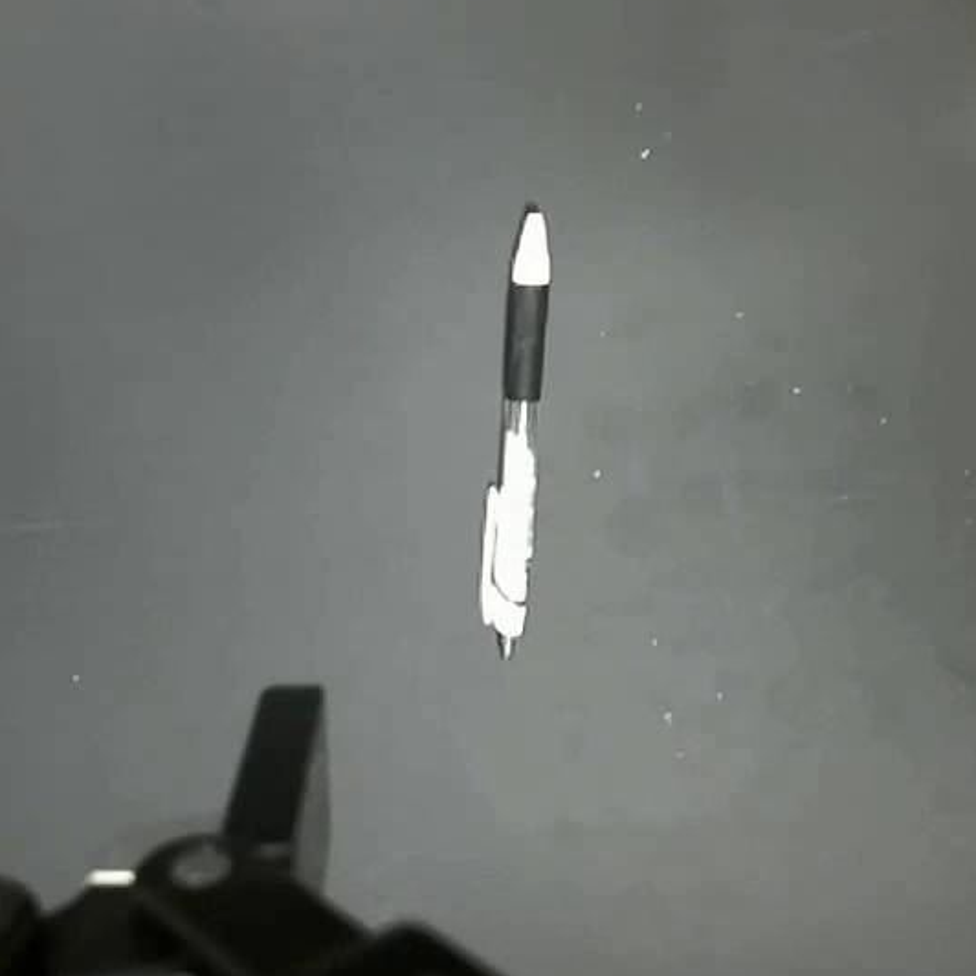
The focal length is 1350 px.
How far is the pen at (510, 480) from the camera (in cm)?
42.7
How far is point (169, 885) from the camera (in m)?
0.112
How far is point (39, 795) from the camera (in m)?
0.459
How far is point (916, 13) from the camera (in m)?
0.374
